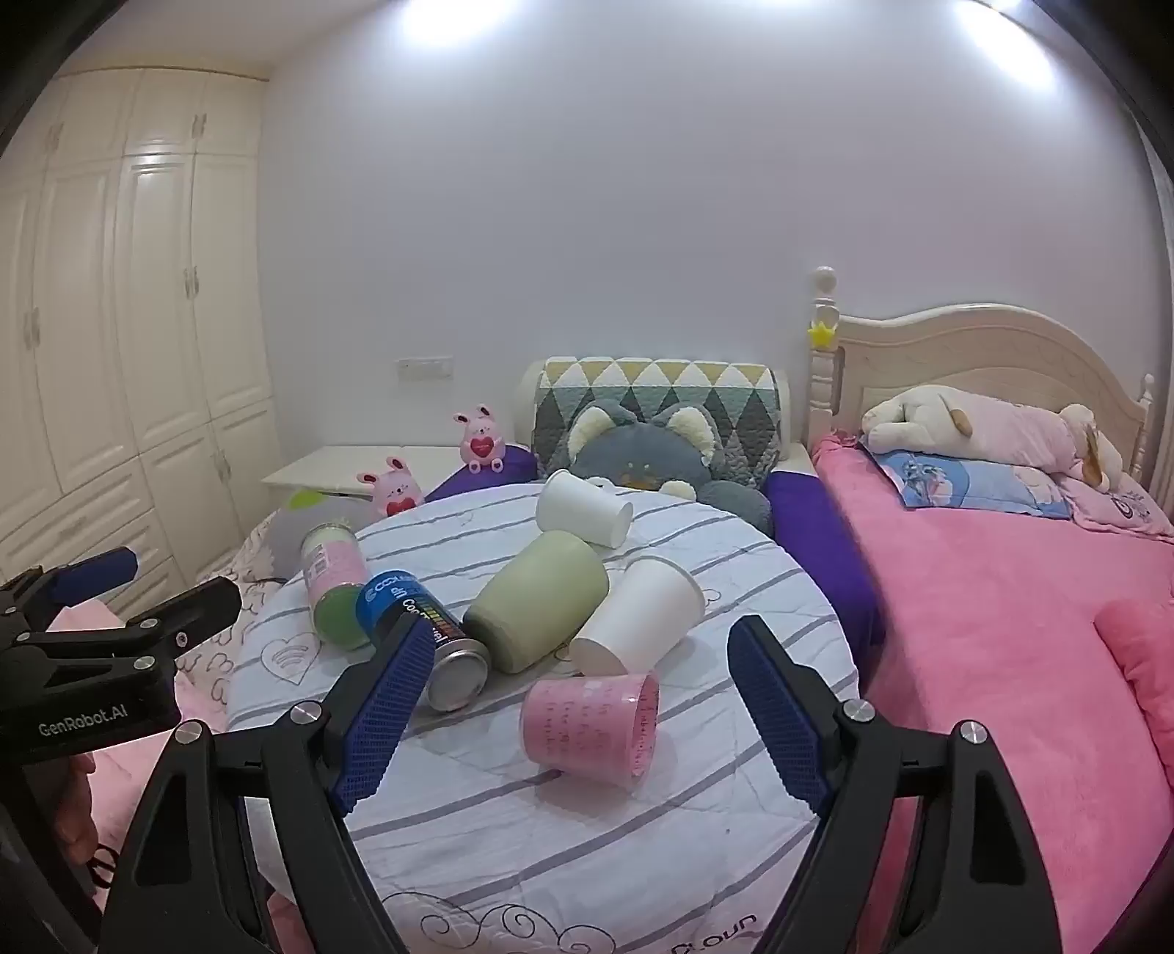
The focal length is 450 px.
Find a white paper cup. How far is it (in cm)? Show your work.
Pixel: (637, 617)
Opposite edges: (604, 600), (671, 649)
Size in the image = sqrt((671 - 604)^2 + (649 - 600)^2) = 83 px
Real size: about 5.8 cm
Depth = focal length * real size / size in the image = 450 * 5.8 / 83 = 31.4 cm
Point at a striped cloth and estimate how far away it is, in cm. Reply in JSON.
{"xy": [558, 831], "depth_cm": 20.0}
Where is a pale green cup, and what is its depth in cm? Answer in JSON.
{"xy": [539, 609], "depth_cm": 31.4}
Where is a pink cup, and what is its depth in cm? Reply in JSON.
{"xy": [591, 728], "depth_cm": 21.5}
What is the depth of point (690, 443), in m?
1.047
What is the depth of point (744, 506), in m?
0.923
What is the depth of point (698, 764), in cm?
23.4
